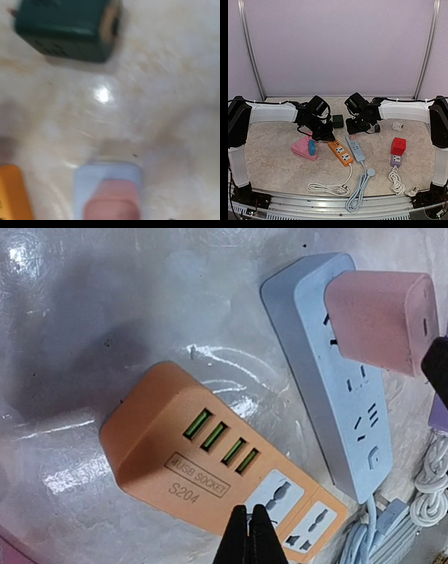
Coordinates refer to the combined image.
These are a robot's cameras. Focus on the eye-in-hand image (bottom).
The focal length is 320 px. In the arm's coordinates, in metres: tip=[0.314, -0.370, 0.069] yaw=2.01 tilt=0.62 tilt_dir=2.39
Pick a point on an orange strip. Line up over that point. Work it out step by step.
Orange strip: pixel (218, 458)
Spot straight below the gripper: (207, 477)
Offset right in the image ~ 0.005 m
Offset up in the image ~ 0.006 m
Image right, in the arm's axes = (cos(yaw), sin(yaw)) = (cos(2.01), sin(2.01)) = (-0.425, 0.905)
Image up, in the arm's axes = (-sin(yaw), cos(yaw)) = (-0.905, -0.425)
Move = offset right * image right + offset up * image up = 0.005 * (-0.425, 0.905) + 0.006 * (-0.905, -0.425) = (-0.008, 0.002) m
Target = tip + move = (0.314, -0.370) + (-0.008, 0.002) = (0.306, -0.368) m
Length of the move = sqrt((-0.008)**2 + 0.002**2) = 0.008 m
Lined up already (within 0.02 m)? 0.008 < 0.02, so yes
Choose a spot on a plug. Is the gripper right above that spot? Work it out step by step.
Plug: pixel (378, 319)
Spot straight below the gripper: (207, 477)
Offset right in the image ~ 0.065 m
Offset up in the image ~ 0.058 m
Image right, in the arm's axes = (cos(yaw), sin(yaw)) = (cos(2.01), sin(2.01)) = (-0.425, 0.905)
Image up, in the arm's axes = (-sin(yaw), cos(yaw)) = (-0.905, -0.425)
Move = offset right * image right + offset up * image up = 0.065 * (-0.425, 0.905) + 0.058 * (-0.905, -0.425) = (-0.080, 0.034) m
Target = tip + move = (0.314, -0.370) + (-0.080, 0.034) = (0.234, -0.336) m
Length of the move = sqrt((-0.080)**2 + 0.034**2) = 0.087 m
Lined up (within 0.02 m)? 0.087 >= 0.02, so no
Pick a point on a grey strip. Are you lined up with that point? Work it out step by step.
Grey strip: pixel (333, 387)
Spot straight below the gripper: (207, 477)
Offset right in the image ~ 0.074 m
Offset up in the image ~ 0.021 m
Image right, in the arm's axes = (cos(yaw), sin(yaw)) = (cos(2.01), sin(2.01)) = (-0.425, 0.905)
Image up, in the arm's axes = (-sin(yaw), cos(yaw)) = (-0.905, -0.425)
Move = offset right * image right + offset up * image up = 0.074 * (-0.425, 0.905) + 0.021 * (-0.905, -0.425) = (-0.050, 0.058) m
Target = tip + move = (0.314, -0.370) + (-0.050, 0.058) = (0.264, -0.312) m
Length of the move = sqrt((-0.050)**2 + 0.058**2) = 0.077 m
Lined up (within 0.02 m)? 0.077 >= 0.02, so no
